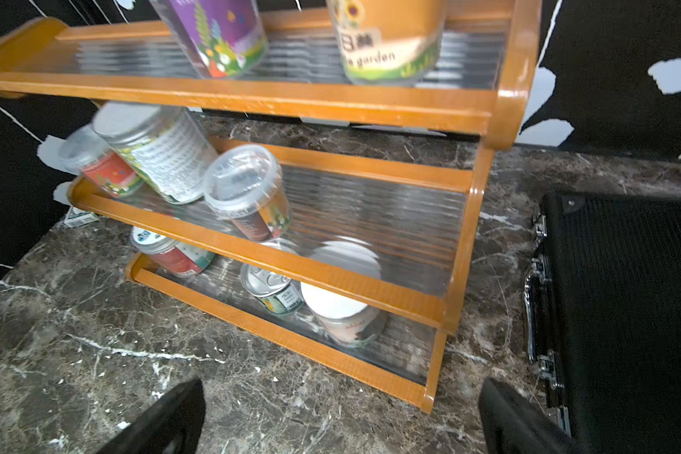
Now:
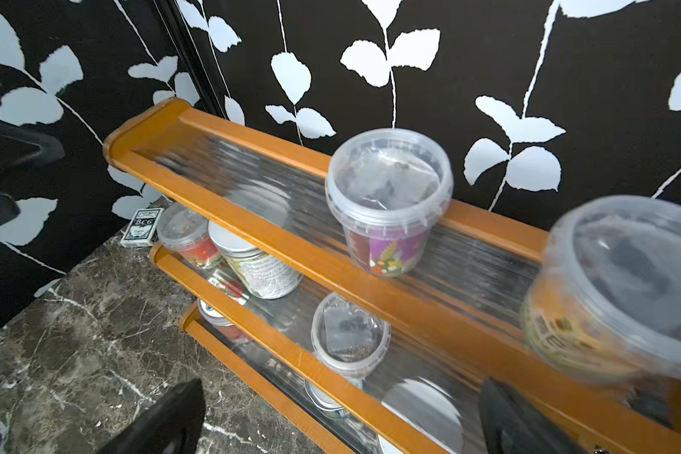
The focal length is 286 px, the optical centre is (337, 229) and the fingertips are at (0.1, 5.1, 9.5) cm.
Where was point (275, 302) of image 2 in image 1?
[192, 205]
